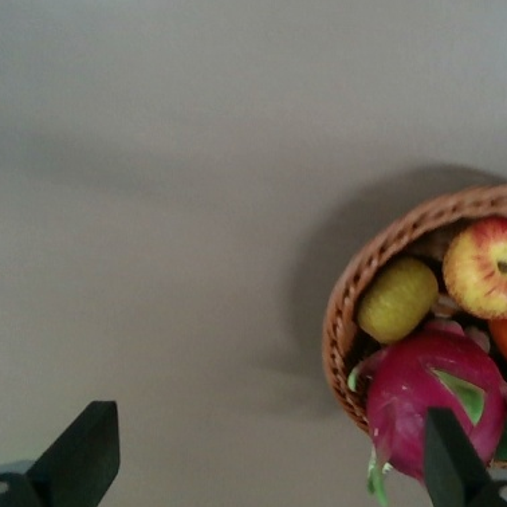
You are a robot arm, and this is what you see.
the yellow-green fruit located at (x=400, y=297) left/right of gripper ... Right
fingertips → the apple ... 23.7 centimetres
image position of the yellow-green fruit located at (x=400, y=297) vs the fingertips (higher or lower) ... Higher
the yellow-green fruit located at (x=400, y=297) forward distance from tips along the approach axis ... 20.5 centimetres
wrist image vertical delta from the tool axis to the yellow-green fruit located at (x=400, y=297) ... Up: 0.3 centimetres
